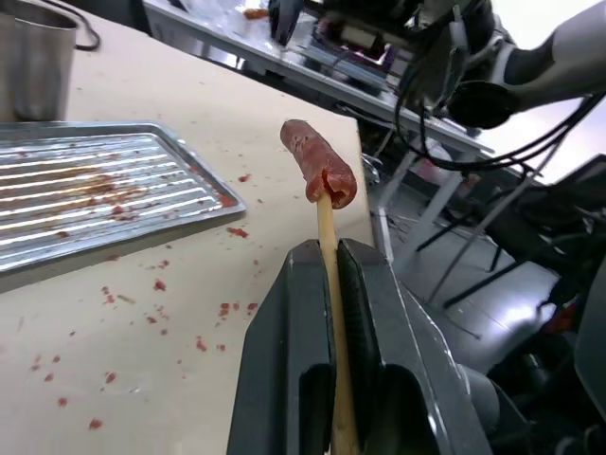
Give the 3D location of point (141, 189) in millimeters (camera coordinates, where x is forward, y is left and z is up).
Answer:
(267, 115, 30)

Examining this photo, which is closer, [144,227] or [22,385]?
[22,385]

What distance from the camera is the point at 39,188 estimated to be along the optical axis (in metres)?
0.229

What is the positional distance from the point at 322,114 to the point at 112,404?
1.869 ft

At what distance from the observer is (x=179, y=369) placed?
169mm

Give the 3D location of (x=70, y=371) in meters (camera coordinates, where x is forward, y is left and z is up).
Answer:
(0.153, 0.096, -0.059)

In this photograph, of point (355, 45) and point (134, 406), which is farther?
point (355, 45)

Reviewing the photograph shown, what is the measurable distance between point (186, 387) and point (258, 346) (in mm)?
117

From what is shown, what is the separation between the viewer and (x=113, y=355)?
0.164 m

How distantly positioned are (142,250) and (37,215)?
2.40 inches

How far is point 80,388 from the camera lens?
14.9cm

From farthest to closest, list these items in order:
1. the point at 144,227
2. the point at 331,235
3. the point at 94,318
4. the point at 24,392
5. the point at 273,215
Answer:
the point at 273,215
the point at 144,227
the point at 94,318
the point at 24,392
the point at 331,235

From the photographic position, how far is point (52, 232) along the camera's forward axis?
0.670 ft

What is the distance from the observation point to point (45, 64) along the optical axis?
0.260 metres

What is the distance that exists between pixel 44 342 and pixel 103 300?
32 mm

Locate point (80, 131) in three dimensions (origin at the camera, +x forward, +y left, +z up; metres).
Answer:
(0.289, 0.174, 0.078)

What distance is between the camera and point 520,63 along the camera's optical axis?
319 millimetres

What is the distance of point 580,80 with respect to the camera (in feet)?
0.972

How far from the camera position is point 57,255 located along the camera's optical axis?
0.620 ft

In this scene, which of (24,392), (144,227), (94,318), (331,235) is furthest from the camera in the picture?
(144,227)

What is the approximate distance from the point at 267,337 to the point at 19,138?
0.938 ft

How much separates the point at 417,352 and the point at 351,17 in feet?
0.743

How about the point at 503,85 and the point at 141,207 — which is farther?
the point at 503,85
